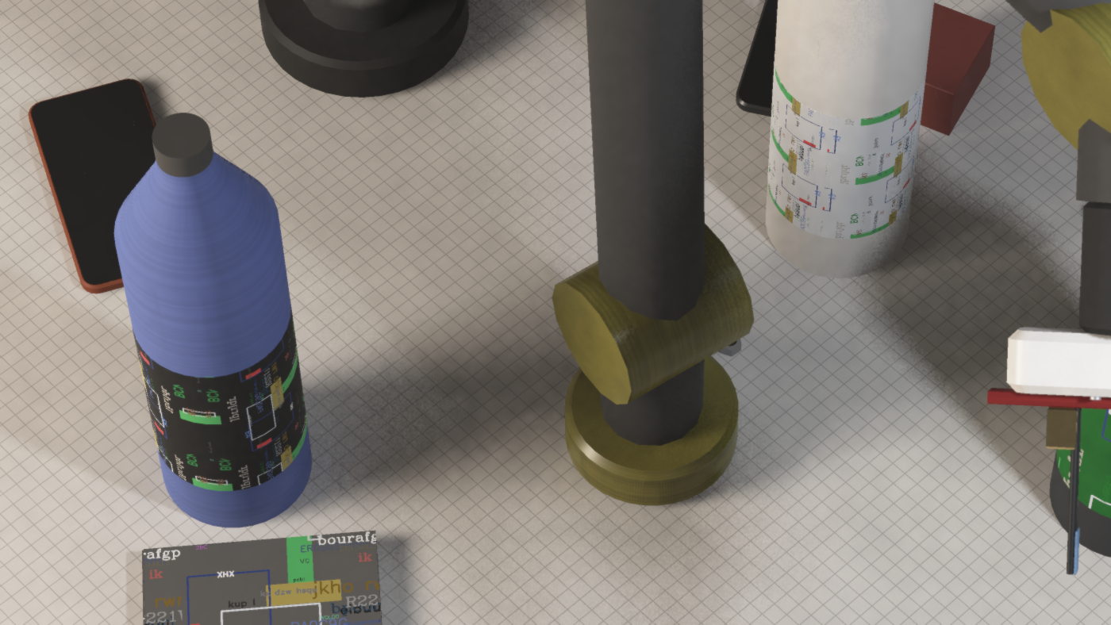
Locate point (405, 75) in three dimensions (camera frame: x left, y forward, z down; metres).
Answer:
(0.095, 2.138, -0.149)

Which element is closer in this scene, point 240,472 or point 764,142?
point 240,472

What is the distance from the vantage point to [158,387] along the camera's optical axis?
73.56 inches

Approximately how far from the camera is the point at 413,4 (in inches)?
84.40

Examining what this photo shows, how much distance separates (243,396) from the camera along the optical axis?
1.861 metres

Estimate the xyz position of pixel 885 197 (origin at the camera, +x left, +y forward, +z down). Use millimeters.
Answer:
(-195, 2007, -68)

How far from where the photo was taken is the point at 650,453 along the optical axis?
6.396 feet

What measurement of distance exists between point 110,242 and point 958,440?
53.0 centimetres

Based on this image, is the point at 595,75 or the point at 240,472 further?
the point at 240,472

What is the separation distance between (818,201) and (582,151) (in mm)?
185

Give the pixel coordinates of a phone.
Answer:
[94,168]

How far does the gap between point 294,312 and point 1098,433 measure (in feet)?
1.642

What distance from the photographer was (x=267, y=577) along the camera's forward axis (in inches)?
76.07

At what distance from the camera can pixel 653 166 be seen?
1.749 metres

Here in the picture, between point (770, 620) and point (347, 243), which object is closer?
point (770, 620)

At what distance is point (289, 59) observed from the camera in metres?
2.144

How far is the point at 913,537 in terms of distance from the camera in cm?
195.5

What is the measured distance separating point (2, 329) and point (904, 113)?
0.559 m
